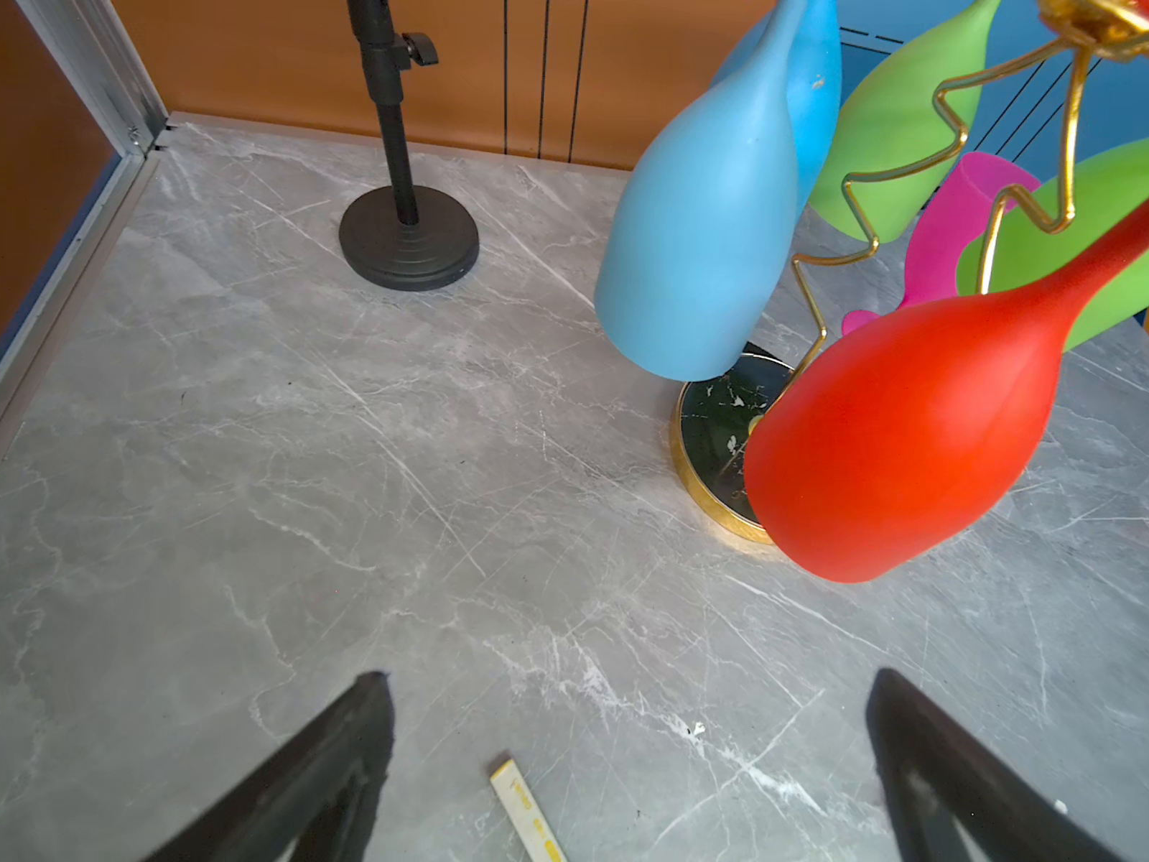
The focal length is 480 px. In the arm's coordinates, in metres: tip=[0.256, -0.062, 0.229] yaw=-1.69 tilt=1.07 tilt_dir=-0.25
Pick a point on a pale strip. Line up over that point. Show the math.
Pale strip: pixel (528, 814)
Spot straight below the gripper: (547, 740)
Gap right in the image ~ -0.006 m
Gap up in the image ~ -0.030 m
Image right, in the arm's axes = (cos(yaw), sin(yaw)) = (cos(-1.69), sin(-1.69)) = (-0.119, -0.993)
Image up, in the arm's axes = (-sin(yaw), cos(yaw)) = (0.993, -0.119)
Move = gap right * image right + gap up * image up = -0.006 * (-0.119, -0.993) + (-0.030) * (0.993, -0.119) = (-0.029, 0.010) m
Goal = tip + move = (0.256, -0.062) + (-0.029, 0.010) = (0.227, -0.052) m
Distance to move = sqrt((-0.029)**2 + 0.010**2) = 0.031 m
Lined up before the move (within 0.02 m)? 0.031 >= 0.02, so no
